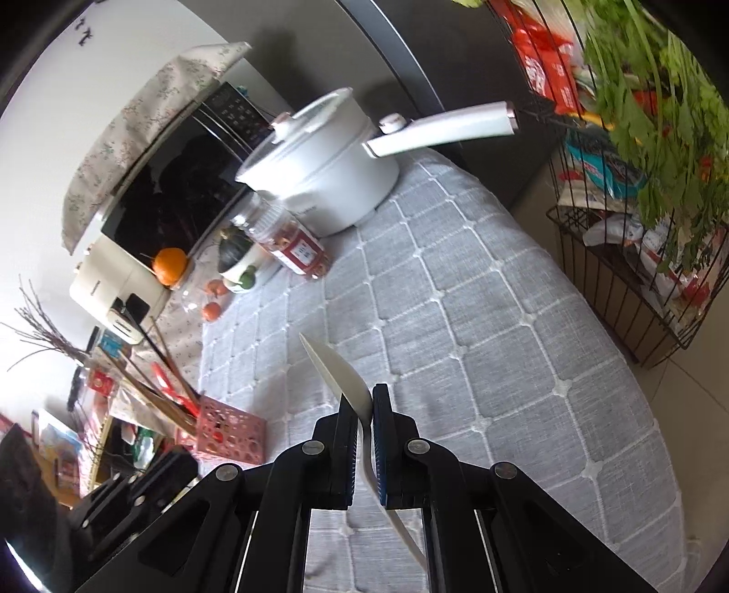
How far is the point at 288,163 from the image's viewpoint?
0.32 meters

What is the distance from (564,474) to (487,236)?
24.8cm

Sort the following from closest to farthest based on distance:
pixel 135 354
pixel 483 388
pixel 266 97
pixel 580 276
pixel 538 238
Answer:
pixel 483 388, pixel 580 276, pixel 538 238, pixel 135 354, pixel 266 97

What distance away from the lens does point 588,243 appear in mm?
290

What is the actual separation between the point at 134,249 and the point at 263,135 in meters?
0.40

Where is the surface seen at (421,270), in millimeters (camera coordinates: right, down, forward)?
(63, -58, 315)

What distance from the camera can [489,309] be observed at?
0.811 feet

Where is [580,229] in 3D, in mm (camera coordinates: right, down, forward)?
(317, -136, 311)

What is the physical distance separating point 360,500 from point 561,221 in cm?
46.5

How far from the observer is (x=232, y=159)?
0.51 m

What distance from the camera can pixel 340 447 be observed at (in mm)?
80

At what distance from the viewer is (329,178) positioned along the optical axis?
0.35m

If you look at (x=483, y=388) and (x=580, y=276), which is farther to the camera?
(x=580, y=276)

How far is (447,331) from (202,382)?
46.4 centimetres

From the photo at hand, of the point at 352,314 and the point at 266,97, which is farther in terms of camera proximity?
the point at 266,97

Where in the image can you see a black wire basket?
(638, 283)

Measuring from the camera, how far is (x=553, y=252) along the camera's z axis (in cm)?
52.2

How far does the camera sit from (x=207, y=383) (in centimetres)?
46.2

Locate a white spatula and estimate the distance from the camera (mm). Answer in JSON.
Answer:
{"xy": [340, 369], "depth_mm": 123}
